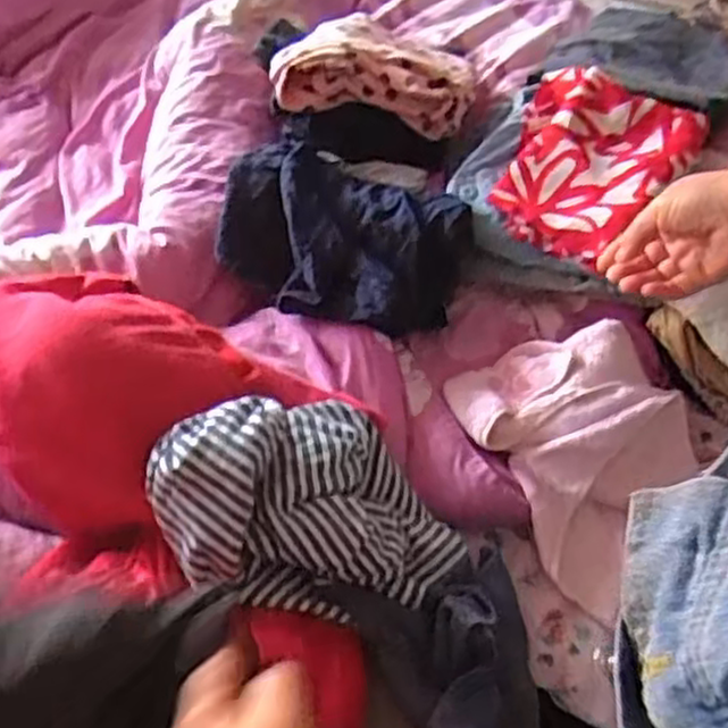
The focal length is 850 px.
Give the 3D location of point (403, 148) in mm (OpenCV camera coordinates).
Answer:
(45, -245, 974)

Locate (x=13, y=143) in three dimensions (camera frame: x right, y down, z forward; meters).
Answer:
(-0.419, -0.263, 1.025)

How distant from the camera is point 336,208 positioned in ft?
2.836

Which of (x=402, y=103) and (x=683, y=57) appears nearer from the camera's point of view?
(x=402, y=103)

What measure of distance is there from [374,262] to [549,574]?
330mm

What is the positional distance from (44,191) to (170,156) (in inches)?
6.58

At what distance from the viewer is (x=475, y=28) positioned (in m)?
1.159

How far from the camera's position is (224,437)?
23.97 inches

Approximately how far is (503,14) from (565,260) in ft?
1.627

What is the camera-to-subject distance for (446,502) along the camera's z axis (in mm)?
754

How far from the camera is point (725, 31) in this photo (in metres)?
1.065

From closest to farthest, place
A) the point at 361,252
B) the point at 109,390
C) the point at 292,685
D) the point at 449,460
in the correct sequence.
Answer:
1. the point at 292,685
2. the point at 109,390
3. the point at 449,460
4. the point at 361,252

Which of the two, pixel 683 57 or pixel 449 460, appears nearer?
pixel 449 460

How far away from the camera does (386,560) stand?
24.94 inches

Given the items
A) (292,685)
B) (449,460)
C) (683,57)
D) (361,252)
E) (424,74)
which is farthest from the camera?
(683,57)

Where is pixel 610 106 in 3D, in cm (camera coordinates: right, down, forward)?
(26.3, -27.5, 91.9)

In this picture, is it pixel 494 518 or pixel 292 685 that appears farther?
pixel 494 518

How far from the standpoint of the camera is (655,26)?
105.9cm

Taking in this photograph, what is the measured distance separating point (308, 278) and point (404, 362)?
0.123 metres

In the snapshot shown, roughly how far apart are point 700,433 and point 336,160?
49.1 cm

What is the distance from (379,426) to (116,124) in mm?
566

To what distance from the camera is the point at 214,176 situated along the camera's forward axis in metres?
0.920

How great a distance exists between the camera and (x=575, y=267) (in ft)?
2.802
